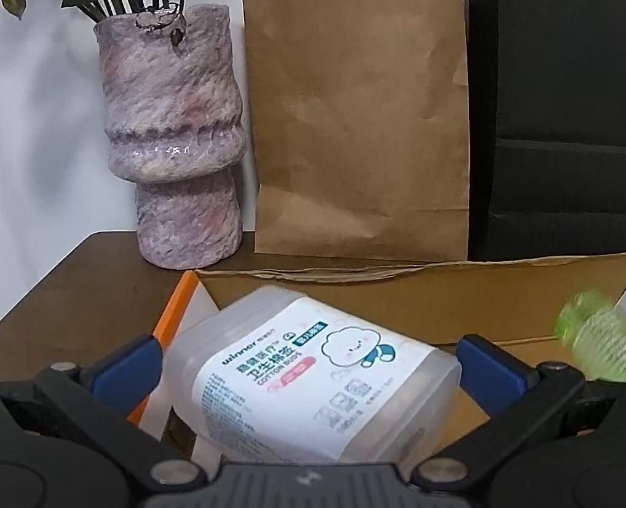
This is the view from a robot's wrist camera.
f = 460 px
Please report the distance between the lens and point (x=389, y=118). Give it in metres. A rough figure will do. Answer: Approx. 0.39m
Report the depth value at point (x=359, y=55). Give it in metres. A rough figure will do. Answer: Approx. 0.38m
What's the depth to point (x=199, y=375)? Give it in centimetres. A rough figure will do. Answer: Approx. 14cm
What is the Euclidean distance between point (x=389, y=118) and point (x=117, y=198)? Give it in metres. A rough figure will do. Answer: Approx. 0.35m
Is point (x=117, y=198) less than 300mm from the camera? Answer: No
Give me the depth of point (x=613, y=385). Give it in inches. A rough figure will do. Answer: Approx. 3in
